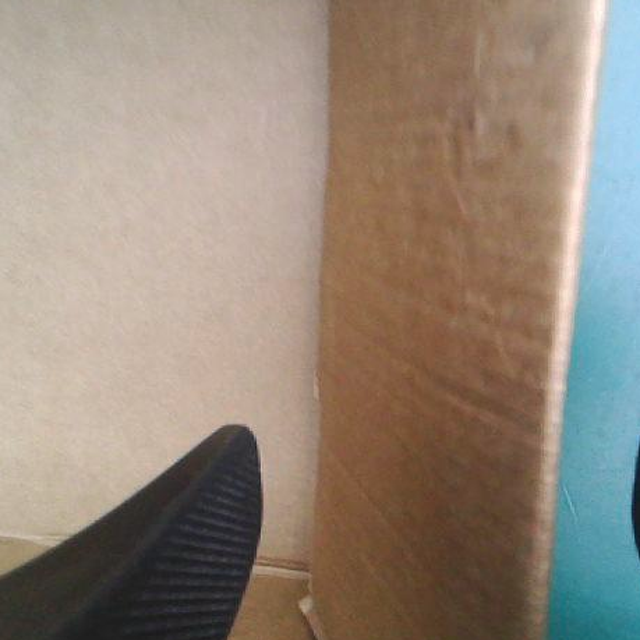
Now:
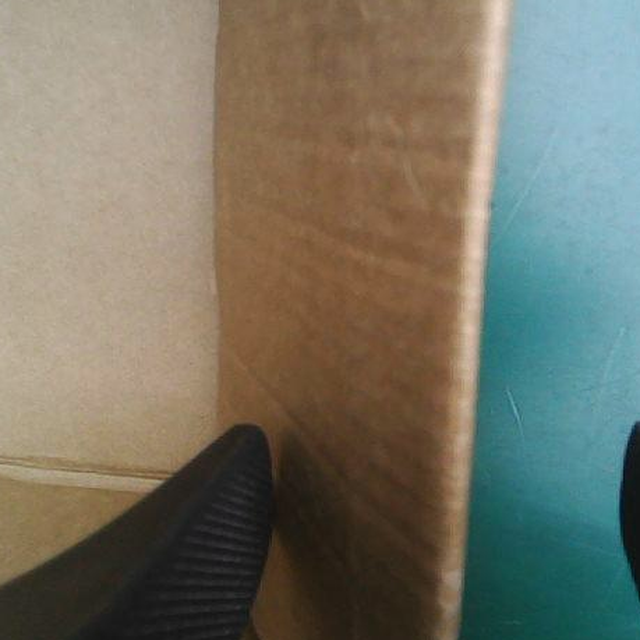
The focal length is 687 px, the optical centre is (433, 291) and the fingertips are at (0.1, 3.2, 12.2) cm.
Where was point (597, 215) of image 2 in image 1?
out of view
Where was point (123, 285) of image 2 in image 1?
[222, 385]
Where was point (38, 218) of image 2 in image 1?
[150, 326]
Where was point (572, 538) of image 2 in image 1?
[625, 629]
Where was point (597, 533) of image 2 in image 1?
out of view
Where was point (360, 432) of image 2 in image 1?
[456, 549]
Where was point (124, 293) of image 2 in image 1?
[223, 393]
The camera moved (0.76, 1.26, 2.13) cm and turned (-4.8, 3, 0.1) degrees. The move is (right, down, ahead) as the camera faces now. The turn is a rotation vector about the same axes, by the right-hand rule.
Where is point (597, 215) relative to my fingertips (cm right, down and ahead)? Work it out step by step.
Match in image 1: out of view, so can't triangulate
Estimated depth ≈ 17.9 cm
Right of the camera = (x - centre x) * depth / focal length = (597 - 433) * 17.9 / 687 = 4.3 cm
Down from the camera = (y - centre y) * depth / focal length = (215 - 291) * 17.9 / 687 = -2.0 cm
Offset = (right, down, depth) - fingertips = (4.3, -2.0, 17.9) - (0.1, 3.2, 12.2) = (4.2, -5.2, 5.7) cm
Is that point where the fingertips would close? no
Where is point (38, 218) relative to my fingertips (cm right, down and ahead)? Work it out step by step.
Match in image 1: (150, 326)
Lens distortion: small
Without the rotation = (150, 326) rotated by (4.8, -3, -0.1) degrees = (107, 269)
Shift in x = 107 - 38 = 69 px
Pixels from centre = 107 - 433 = -326 px
Depth = (focal length * move right - pixels from centre * move ahead) / shift = (687 * 0.76 - (-326) * 2.13) / 69 = (522.12 - (-694.38)) / 69 = 1216.5 / 69 = 17.6 cm
Right of the camera = (x - centre x) * depth / focal length = (38 - 433) * 17.6 / 687 = -10.1 cm
Down from the camera = (y - centre y) * depth / focal length = (218 - 291) * 17.6 / 687 = -1.9 cm
Offset = (right, down, depth) - fingertips = (-10.1, -1.9, 17.6) - (0.1, 3.2, 12.2) = (-10.2, -5.1, 5.4) cm
Is that point where the fingertips would close? no
